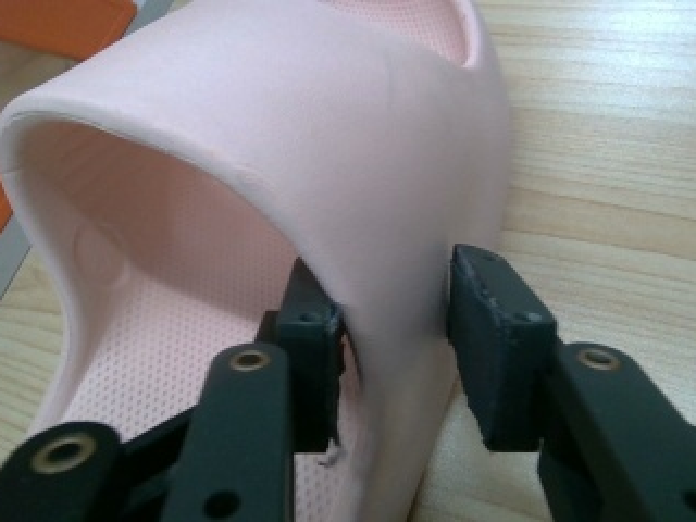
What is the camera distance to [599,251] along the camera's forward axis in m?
0.13

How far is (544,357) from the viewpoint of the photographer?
0.07 m

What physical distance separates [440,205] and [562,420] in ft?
0.16

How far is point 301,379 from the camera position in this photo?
73 mm

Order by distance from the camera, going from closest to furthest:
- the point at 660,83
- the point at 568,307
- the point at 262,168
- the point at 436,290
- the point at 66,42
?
the point at 262,168 → the point at 436,290 → the point at 568,307 → the point at 660,83 → the point at 66,42

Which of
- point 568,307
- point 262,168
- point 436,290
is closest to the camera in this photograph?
point 262,168

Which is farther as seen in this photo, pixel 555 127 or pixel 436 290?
pixel 555 127

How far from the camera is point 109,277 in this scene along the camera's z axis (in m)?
0.12

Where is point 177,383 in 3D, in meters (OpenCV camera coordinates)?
(-0.046, 0.033, 0.128)

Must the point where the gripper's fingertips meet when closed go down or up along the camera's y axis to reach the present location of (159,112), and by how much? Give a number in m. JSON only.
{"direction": "up", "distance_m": 0.032}

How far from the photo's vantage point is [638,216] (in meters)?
0.13

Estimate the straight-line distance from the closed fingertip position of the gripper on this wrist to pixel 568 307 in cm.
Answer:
5.1

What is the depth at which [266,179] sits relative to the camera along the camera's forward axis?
0.07 m

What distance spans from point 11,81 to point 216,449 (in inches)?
7.61

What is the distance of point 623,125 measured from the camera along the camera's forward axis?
0.481 feet

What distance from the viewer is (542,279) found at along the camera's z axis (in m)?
0.13

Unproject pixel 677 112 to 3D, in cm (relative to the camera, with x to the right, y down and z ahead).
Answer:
(10.3, -4.6, 14.4)

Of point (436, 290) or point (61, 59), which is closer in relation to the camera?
point (436, 290)

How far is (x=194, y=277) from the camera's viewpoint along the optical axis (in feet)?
0.46

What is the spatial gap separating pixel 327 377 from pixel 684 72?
0.16 m

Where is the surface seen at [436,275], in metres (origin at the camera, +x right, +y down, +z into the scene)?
(0.018, 0.003, 0.096)

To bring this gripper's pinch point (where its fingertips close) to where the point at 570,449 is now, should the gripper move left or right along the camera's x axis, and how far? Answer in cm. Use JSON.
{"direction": "right", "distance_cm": 2.0}

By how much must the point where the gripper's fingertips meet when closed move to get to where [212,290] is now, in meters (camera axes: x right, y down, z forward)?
(-0.051, 0.000, 0.029)

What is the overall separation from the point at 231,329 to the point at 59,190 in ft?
0.19

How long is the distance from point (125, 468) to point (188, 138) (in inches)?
1.83
